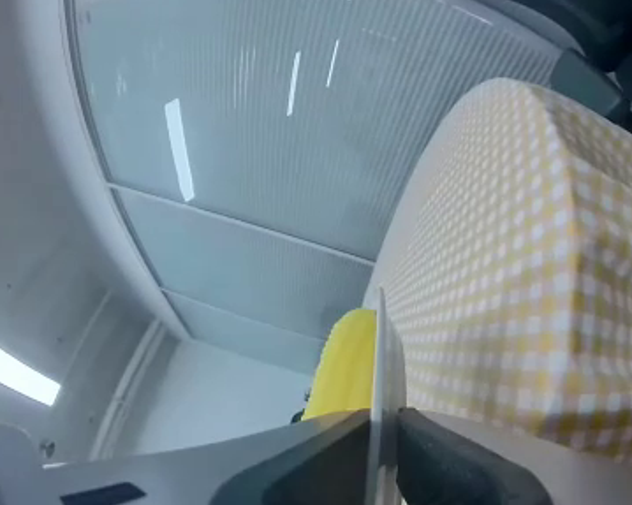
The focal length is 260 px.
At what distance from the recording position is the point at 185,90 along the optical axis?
979 millimetres

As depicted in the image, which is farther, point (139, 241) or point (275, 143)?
point (139, 241)

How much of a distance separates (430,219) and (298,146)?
28.89 inches

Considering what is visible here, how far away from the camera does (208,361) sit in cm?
299.6

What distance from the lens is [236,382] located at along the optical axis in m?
2.85

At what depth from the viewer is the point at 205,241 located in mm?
1629

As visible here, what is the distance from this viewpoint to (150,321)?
2972 millimetres

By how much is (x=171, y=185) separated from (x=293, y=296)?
0.96 metres

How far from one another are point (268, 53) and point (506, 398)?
1045mm

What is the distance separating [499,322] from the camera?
0.15 m

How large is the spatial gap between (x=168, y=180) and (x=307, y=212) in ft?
2.52

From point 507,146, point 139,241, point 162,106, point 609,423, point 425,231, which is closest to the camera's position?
point 609,423

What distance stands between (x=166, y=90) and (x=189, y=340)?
286.5 cm

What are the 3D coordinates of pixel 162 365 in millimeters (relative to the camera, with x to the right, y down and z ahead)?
(-1887, 1278, 2965)

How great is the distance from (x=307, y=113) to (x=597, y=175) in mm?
932

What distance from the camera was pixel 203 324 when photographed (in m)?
2.66

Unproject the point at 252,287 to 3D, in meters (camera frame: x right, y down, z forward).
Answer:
(-0.433, 0.233, 1.831)

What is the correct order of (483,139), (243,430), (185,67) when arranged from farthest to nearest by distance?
1. (243,430)
2. (185,67)
3. (483,139)

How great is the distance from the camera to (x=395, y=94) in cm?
75.7

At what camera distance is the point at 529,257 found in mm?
135

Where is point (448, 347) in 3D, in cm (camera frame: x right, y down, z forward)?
(11.8, 8.7, 21.1)

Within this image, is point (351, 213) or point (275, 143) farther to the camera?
point (351, 213)
